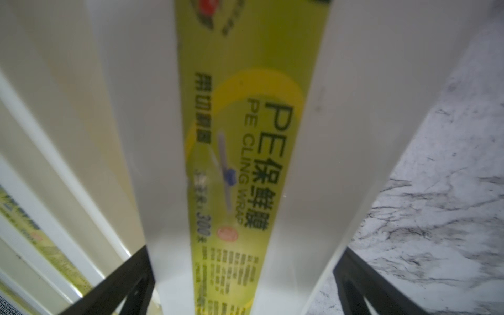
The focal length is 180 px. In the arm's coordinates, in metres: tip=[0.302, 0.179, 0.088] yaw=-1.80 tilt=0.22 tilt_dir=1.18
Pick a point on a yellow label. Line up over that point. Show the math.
Yellow label: at (65, 269)
Where the gripper would land: (247, 254)
Error right in the image ~ -0.144 m
Error up in the image ~ -0.051 m
Image right, in the arm's axes = (cos(yaw), sin(yaw)) = (cos(-1.80), sin(-1.80)) = (-0.227, -0.974)
Image up, in the arm's axes = (-sin(yaw), cos(yaw)) = (0.974, -0.227)
Move = error right * image right + error up * image up = -0.144 * (-0.227, -0.974) + (-0.051) * (0.974, -0.227) = (-0.017, 0.152) m
Target = tip + move = (0.302, 0.179) + (-0.017, 0.152) = (0.285, 0.331) m
Length of the move = sqrt((-0.017)**2 + 0.152**2) = 0.153 m
Lined up already (within 0.02 m)? 0.153 >= 0.02, so no
